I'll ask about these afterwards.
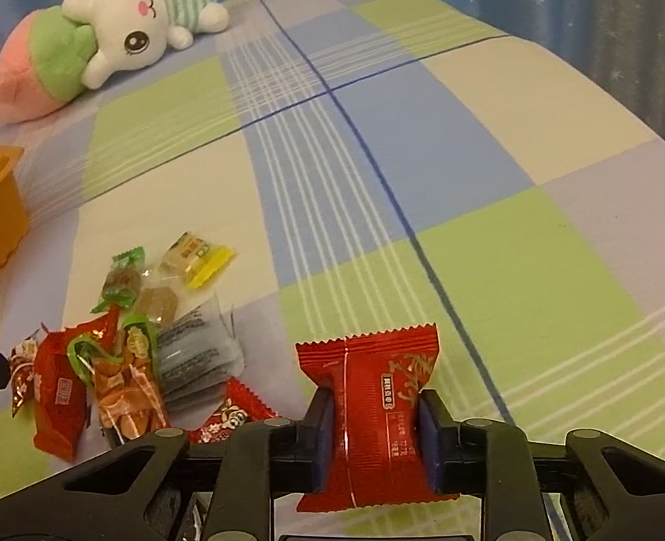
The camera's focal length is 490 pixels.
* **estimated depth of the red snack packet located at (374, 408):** 132 millimetres
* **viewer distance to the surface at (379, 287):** 233 millimetres
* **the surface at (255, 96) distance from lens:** 389 millimetres
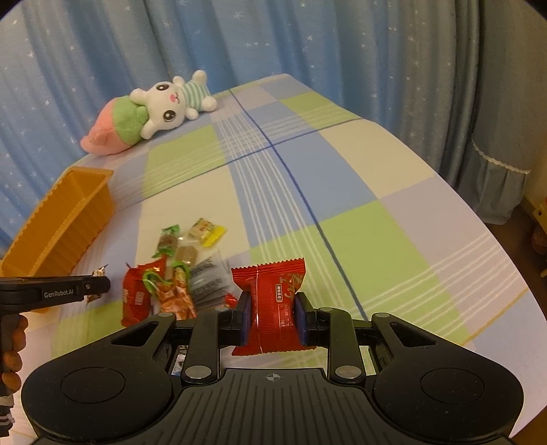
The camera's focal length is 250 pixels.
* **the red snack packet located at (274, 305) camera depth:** 133 millimetres
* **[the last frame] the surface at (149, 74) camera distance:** 546 millimetres
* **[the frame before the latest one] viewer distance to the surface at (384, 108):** 330 millimetres
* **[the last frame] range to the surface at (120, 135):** 460 millimetres
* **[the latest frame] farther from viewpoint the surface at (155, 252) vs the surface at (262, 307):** the surface at (155, 252)
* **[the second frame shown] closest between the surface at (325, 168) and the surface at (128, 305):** the surface at (128, 305)
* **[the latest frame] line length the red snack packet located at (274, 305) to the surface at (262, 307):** 6 millimetres
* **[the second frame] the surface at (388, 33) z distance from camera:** 641 millimetres
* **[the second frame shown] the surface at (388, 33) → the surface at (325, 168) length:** 815 millimetres
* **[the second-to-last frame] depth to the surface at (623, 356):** 175 millimetres
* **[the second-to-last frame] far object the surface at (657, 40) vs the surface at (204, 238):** the surface at (657, 40)
